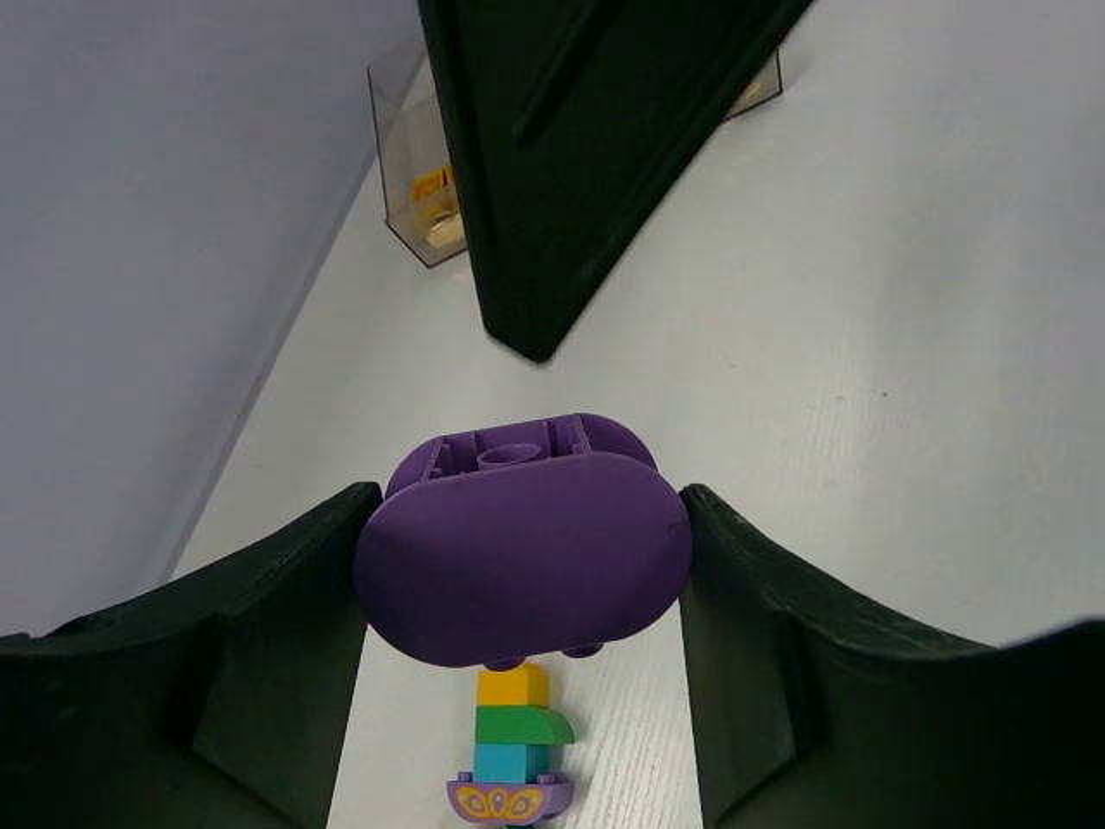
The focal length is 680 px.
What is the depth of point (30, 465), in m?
0.487
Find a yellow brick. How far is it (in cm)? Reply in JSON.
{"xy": [524, 686], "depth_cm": 36.9}
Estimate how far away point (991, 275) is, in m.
0.389
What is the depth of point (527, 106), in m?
0.096
